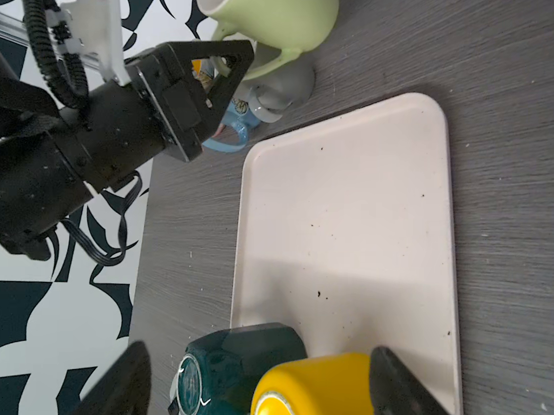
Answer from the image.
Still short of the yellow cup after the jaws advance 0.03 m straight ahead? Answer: yep
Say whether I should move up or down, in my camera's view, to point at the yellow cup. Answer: down
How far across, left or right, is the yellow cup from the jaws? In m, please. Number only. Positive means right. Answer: 0.030
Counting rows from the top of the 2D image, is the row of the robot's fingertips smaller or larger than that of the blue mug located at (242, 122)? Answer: larger
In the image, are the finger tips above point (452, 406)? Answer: yep
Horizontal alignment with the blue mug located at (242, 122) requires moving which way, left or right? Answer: left
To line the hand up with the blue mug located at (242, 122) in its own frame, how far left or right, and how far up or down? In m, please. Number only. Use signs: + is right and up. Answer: (-0.032, -0.062)
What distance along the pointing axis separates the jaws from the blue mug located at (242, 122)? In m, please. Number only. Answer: 0.373
